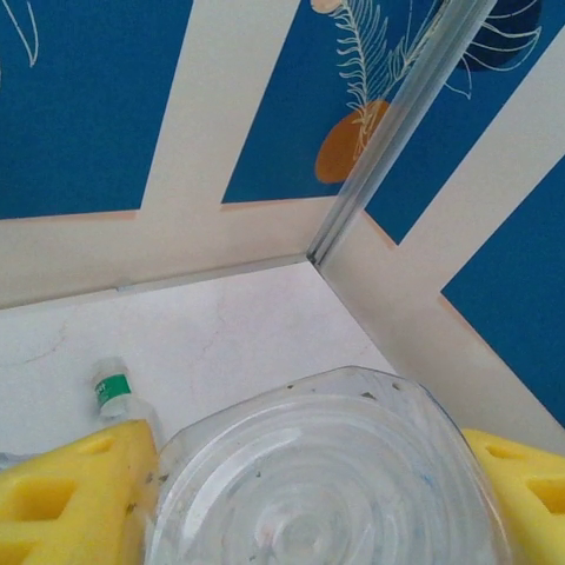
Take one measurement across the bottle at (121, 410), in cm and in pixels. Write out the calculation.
Physical size: about 5.0 cm
Endpoints: (102, 423), (140, 398)
Apparent size = sqrt((140 - 102)^2 + (423 - 398)^2) = 45 px
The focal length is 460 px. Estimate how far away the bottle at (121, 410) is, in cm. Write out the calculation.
Distance = focal length * physical size / apparent size = 460 * 5.0 / 45 = 51.1 cm
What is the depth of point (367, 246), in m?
0.866
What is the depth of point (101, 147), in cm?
49.9
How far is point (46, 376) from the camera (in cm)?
53.2
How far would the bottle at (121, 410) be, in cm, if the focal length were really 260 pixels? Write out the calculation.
Distance = focal length * physical size / apparent size = 260 * 5.0 / 45 = 28.9 cm
